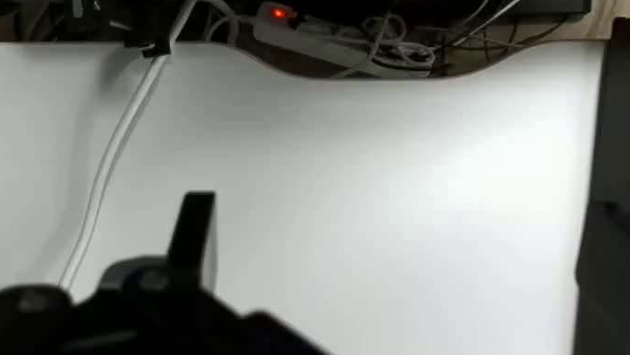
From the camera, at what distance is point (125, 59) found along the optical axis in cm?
55.6

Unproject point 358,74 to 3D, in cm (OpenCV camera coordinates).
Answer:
(3.5, -8.3, 54.4)

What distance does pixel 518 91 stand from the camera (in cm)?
53.1

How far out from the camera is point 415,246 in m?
0.56

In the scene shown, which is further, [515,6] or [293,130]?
[293,130]

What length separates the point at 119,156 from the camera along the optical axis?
56.9 cm

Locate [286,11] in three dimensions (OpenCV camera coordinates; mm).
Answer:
(-22, -128, 515)

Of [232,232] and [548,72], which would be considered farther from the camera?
[232,232]

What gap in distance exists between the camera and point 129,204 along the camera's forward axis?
57.5 centimetres

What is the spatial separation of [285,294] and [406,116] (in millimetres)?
179

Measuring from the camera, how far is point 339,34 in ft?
1.70

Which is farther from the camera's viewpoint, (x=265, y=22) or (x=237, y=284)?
(x=237, y=284)

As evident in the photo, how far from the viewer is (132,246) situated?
0.58m

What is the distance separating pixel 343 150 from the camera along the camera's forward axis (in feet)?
1.81

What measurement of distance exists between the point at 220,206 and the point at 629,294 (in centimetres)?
44.7

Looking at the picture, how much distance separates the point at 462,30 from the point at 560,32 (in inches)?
2.89

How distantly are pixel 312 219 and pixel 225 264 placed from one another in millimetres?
84

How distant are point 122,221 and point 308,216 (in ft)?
0.53

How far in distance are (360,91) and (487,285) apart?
0.18 m

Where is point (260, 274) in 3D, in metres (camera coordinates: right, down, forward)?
(-0.047, 0.081, 0.573)

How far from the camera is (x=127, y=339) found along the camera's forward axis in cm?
11.1
